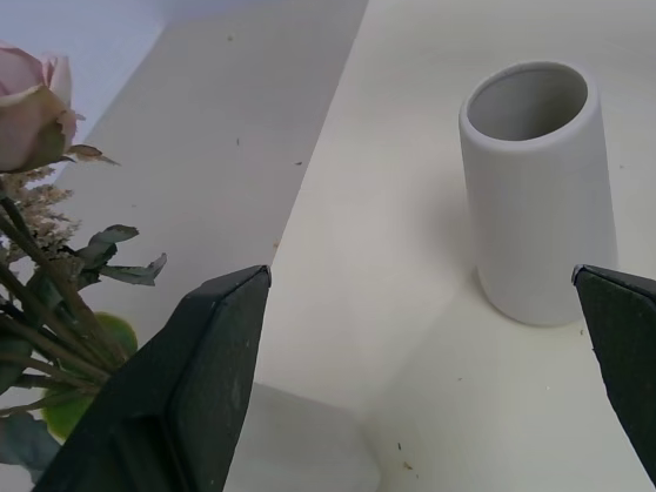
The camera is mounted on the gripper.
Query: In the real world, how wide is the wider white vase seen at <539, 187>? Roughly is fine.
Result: about 6 centimetres
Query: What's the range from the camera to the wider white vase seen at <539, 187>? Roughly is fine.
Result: about 19 centimetres
